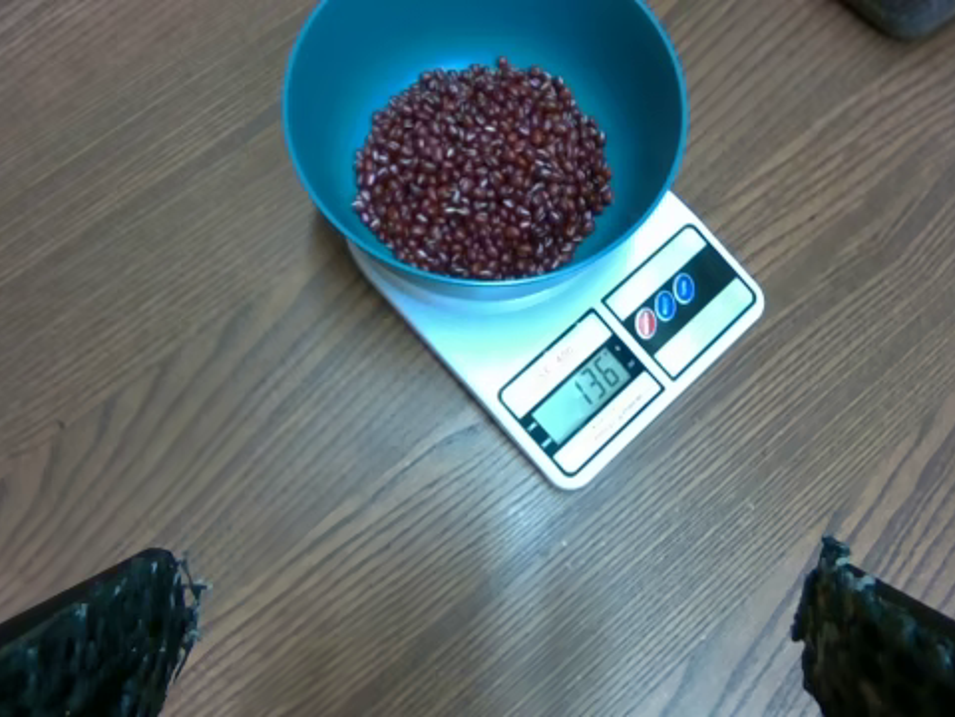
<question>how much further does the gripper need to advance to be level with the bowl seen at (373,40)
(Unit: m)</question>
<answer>roughly 0.268 metres</answer>
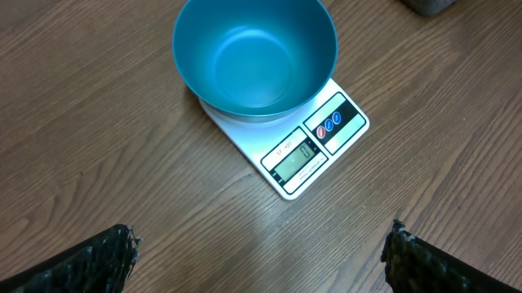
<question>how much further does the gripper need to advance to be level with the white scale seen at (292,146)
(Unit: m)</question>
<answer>roughly 0.221 metres</answer>
